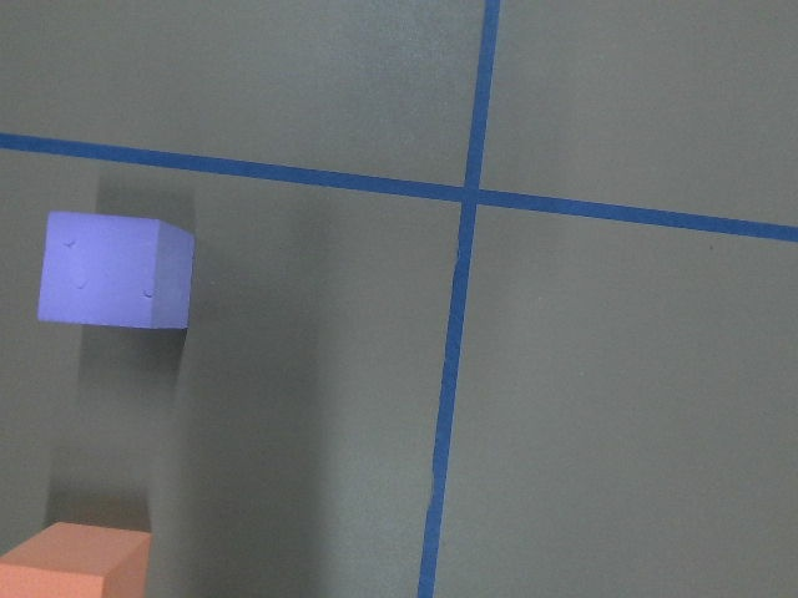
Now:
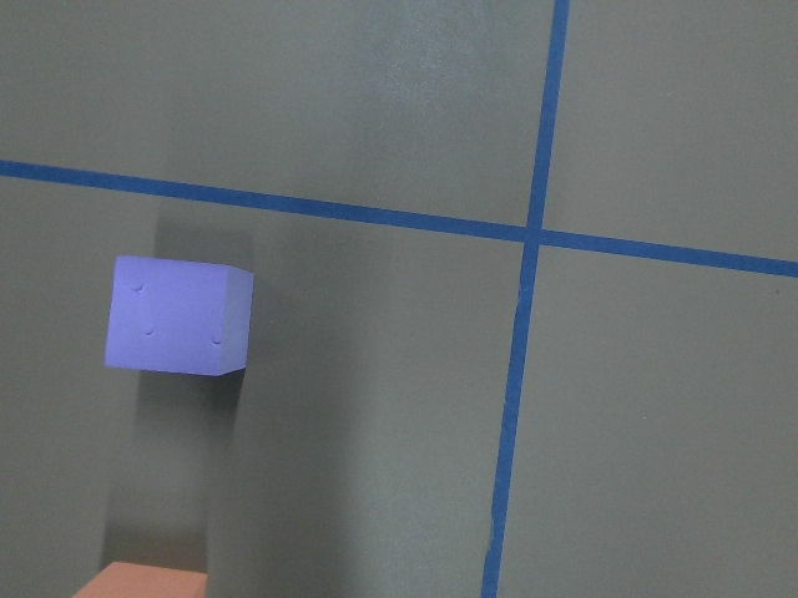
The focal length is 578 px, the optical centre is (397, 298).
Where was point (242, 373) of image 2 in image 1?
[183, 333]
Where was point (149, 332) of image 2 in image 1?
[80, 285]
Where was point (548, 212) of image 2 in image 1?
[485, 172]
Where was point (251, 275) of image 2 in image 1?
[191, 236]
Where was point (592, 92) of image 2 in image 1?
[528, 55]
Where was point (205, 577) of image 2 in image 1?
[147, 536]
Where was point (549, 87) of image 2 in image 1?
[485, 50]
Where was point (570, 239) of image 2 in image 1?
[507, 199]
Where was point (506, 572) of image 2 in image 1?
[448, 527]
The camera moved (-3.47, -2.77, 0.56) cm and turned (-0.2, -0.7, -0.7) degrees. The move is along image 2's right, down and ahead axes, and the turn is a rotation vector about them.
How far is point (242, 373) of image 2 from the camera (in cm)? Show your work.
Same point in image 1: (183, 333)
Lens distortion: small
Without the rotation = (183, 333) rotated by (0.2, 0.7, 0.7) degrees = (191, 328)
Shift in x = 191 - 242 = -51 px
Pixels from centre = 191 - 397 = -206 px
Depth = (focal length · move right - pixels from centre · move ahead) / shift = (578 · (-3.47) - (-206) · 0.56) / (-51) = (-2005.66 - (-115.36)) / (-51) = -1890.3 / (-51) = 37.1 cm
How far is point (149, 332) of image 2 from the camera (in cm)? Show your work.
Same point in image 1: (80, 285)
Lens distortion: small
Without the rotation = (80, 285) rotated by (0.2, 0.7, 0.7) degrees = (89, 279)
Shift in x = 89 - 149 = -60 px
Pixels from centre = 89 - 397 = -308 px
Depth = (focal length · move right - pixels from centre · move ahead) / shift = (578 · (-3.47) - (-308) · 0.56) / (-60) = (-2005.66 - (-172.48)) / (-60) = -1833.18 / (-60) = 30.6 cm
